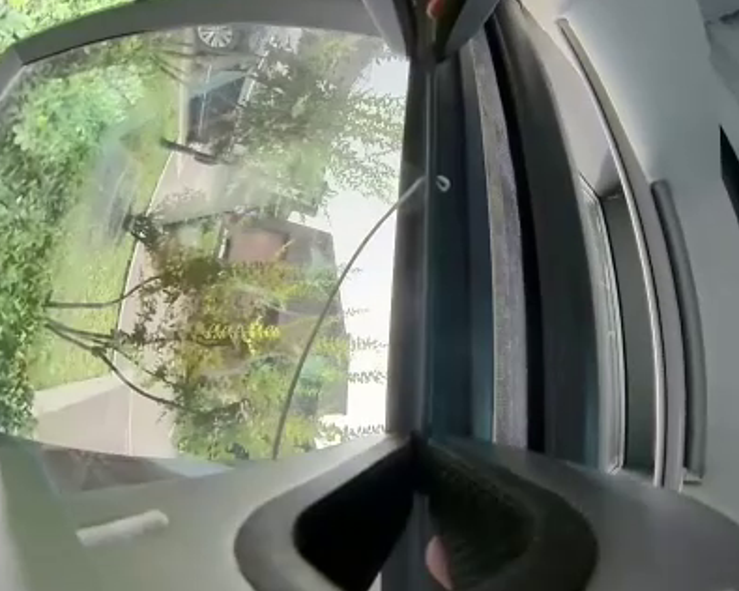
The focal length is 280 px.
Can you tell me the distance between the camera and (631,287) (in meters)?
0.552

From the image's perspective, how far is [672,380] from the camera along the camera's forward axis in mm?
140

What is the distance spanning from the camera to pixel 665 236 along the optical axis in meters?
0.467

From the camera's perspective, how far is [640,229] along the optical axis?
17.0cm

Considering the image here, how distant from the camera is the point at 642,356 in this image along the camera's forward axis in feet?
1.630

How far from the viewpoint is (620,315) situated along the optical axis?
0.557m

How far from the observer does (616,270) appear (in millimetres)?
594

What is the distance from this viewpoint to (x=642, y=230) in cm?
16.9
